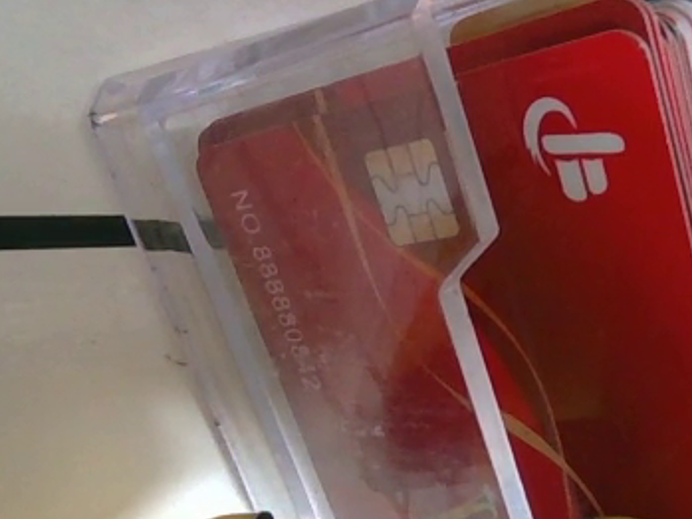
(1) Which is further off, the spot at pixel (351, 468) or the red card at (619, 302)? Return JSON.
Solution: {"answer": "spot at pixel (351, 468)"}
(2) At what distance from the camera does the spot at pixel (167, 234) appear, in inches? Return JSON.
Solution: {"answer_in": 4.1}
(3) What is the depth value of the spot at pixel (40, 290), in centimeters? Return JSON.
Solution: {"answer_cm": 9.7}
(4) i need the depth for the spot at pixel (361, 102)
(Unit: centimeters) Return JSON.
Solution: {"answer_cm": 7.9}
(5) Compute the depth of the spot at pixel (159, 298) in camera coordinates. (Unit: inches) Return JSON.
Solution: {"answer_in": 4.1}
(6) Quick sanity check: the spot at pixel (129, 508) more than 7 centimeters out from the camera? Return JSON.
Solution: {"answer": true}
